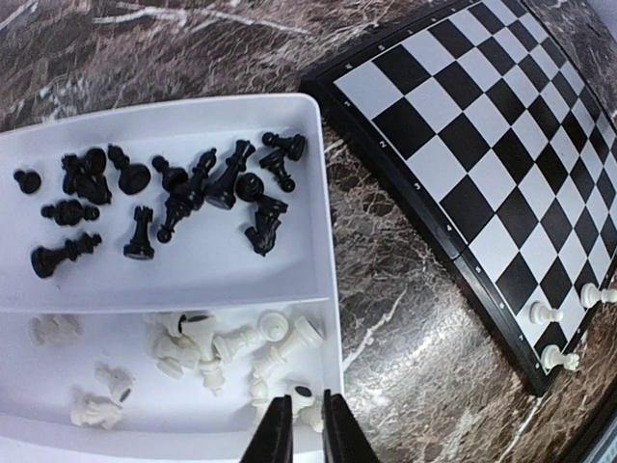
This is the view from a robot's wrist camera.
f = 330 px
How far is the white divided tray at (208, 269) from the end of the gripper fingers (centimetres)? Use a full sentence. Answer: The gap between the jaw tips and the white divided tray at (208, 269) is about 10.5 cm.
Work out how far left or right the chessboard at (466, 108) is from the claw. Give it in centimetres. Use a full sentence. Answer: To be in line with the chessboard at (466, 108), the fingertips should slide 11.0 cm right.
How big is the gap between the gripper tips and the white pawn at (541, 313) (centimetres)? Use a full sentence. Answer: The gap from the gripper tips to the white pawn at (541, 313) is around 18.4 cm.
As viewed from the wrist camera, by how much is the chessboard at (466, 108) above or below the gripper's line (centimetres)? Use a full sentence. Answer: In the wrist view, the vertical jog that puts the tool tip in line with the chessboard at (466, 108) is 8.5 cm up.
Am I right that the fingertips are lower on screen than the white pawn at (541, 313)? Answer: Yes.
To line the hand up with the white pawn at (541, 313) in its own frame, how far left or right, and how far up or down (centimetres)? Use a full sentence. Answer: Aligning the claw with the white pawn at (541, 313) in the gripper's own frame takes 16.1 cm right and 3.7 cm down.
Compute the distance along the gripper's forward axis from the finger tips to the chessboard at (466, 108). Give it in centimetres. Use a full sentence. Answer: Measured along the approach axis, the fingertips are short of the chessboard at (466, 108) by 15.1 cm.
